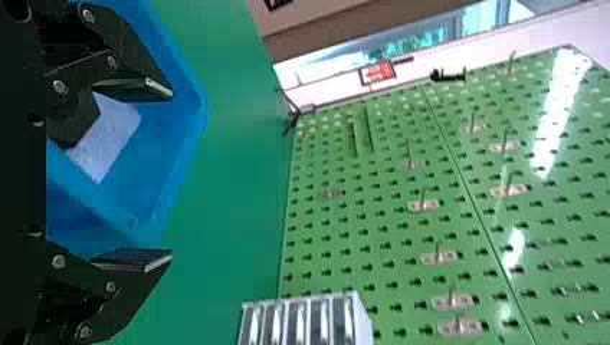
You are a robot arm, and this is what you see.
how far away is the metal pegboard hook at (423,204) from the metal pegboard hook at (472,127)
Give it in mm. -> 322 millimetres
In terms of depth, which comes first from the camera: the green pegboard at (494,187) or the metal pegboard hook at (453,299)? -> the metal pegboard hook
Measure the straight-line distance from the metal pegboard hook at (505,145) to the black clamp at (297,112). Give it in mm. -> 670 millimetres
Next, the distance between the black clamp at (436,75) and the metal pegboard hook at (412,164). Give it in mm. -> 326 millimetres
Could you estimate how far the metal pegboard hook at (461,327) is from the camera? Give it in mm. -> 583 millimetres
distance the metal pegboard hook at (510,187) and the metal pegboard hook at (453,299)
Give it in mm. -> 324 millimetres
